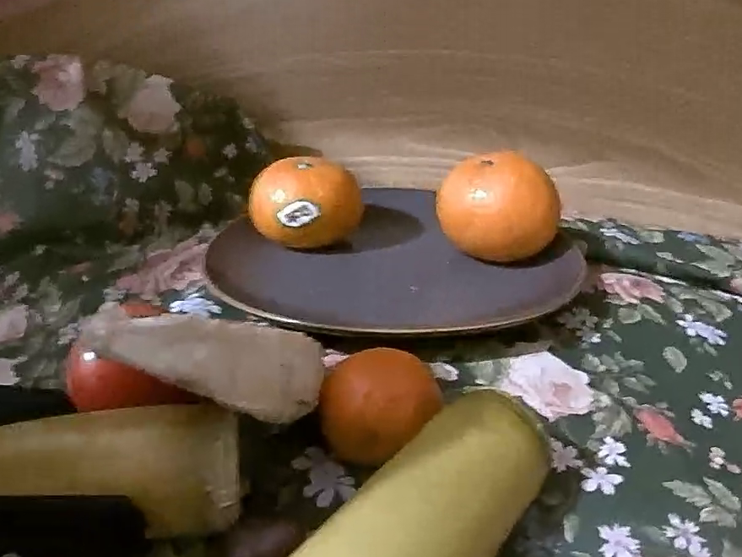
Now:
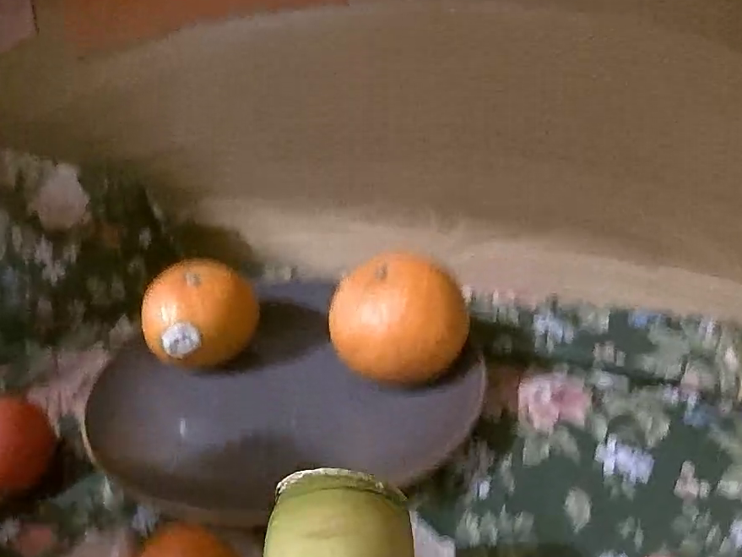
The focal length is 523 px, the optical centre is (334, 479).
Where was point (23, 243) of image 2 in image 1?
[113, 145]
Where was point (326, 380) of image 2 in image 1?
[436, 255]
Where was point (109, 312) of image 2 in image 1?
[192, 218]
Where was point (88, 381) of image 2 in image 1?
[186, 265]
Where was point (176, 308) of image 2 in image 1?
[293, 187]
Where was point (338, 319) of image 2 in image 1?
[447, 201]
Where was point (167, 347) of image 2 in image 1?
[285, 220]
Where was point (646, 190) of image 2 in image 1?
[687, 127]
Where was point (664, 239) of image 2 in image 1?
[704, 170]
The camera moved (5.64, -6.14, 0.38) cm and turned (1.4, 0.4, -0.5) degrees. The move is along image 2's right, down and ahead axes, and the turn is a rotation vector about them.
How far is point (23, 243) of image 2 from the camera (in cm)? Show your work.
Same point in image 1: (113, 145)
Lens distortion: too large to triangulate
Estimated depth ~ 26.9 cm
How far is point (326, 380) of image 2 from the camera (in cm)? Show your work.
Same point in image 1: (436, 255)
Lens distortion: too large to triangulate
Estimated depth ~ 25.9 cm
